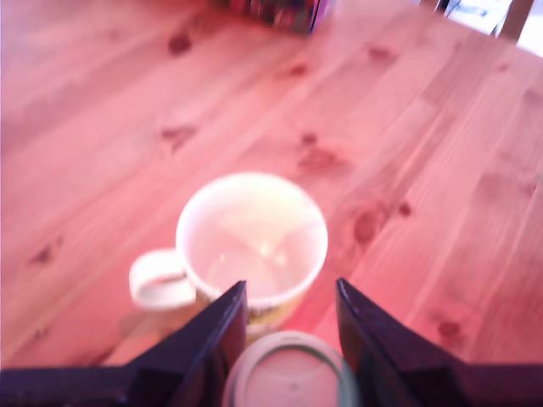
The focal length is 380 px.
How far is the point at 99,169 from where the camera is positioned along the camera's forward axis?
31.7 cm

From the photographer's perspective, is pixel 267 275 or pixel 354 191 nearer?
pixel 267 275

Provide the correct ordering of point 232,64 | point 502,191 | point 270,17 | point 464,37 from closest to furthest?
1. point 502,191
2. point 232,64
3. point 270,17
4. point 464,37

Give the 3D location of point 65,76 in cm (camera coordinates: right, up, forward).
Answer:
(-20.5, 12.8, 37.9)

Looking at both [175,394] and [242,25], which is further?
[242,25]

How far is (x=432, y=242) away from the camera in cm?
30.6

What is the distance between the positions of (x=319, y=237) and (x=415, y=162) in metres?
0.19

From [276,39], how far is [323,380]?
1.424 feet

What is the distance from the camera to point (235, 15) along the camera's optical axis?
474 mm

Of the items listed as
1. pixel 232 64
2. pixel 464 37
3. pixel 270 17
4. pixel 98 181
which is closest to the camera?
pixel 98 181

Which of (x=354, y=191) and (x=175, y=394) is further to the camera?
(x=354, y=191)

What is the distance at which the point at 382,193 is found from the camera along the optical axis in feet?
1.08

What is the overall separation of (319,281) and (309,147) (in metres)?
0.13

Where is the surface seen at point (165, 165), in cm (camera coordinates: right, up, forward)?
(-9.3, 3.5, 32.6)

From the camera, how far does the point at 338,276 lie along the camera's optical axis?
0.921ft

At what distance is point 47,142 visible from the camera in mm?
328

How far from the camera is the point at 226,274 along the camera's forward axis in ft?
0.88

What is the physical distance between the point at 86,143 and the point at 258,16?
0.873 ft

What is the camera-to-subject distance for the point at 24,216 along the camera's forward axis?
0.936 ft

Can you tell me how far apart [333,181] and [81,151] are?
0.711 ft

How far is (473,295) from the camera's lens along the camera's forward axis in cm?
28.2

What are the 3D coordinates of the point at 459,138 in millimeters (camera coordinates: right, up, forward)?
(183, 68, 381)

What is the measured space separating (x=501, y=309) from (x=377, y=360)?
243 mm
